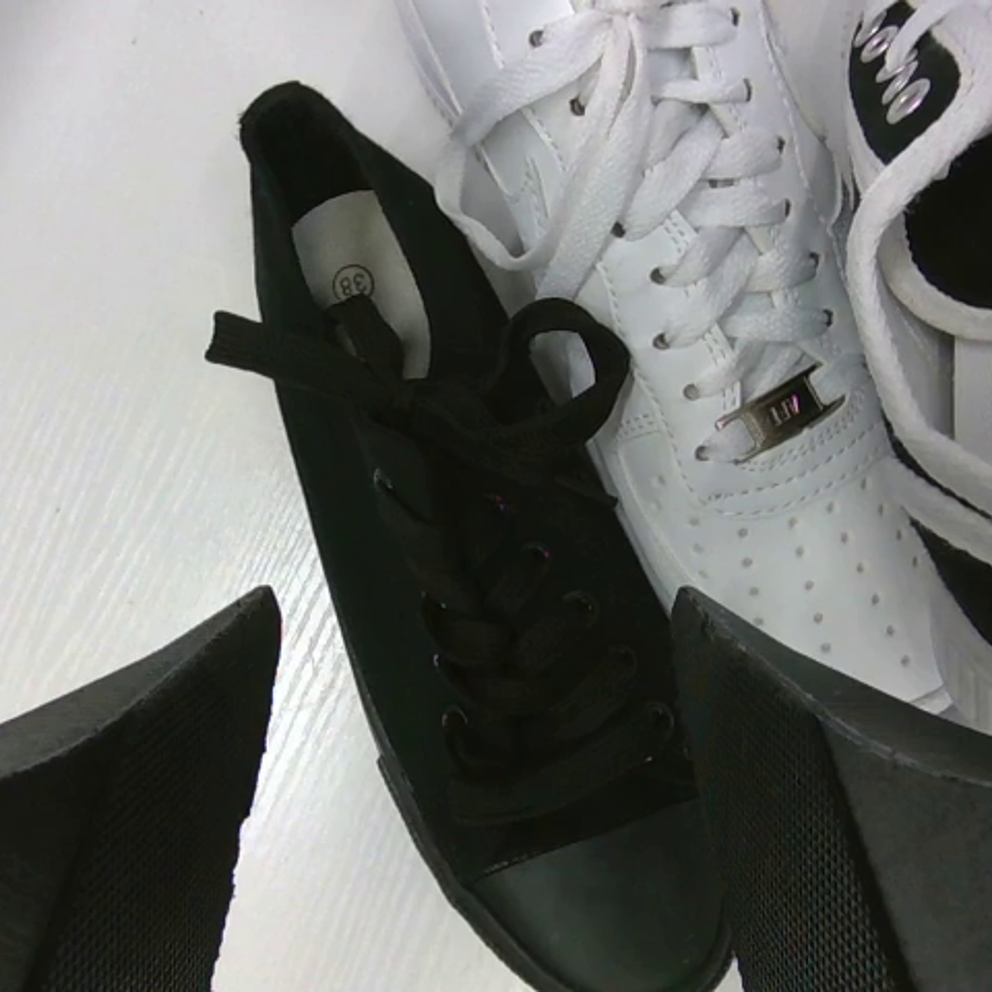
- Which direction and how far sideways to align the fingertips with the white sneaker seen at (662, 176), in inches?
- right: 1.5 inches
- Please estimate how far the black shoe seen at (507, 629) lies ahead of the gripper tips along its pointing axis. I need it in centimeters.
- approx. 2.1 centimeters
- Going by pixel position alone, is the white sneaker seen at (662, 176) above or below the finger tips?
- above
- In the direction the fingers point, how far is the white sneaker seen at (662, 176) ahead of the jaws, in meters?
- approx. 0.072 meters
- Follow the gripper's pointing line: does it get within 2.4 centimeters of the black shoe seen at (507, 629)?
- no
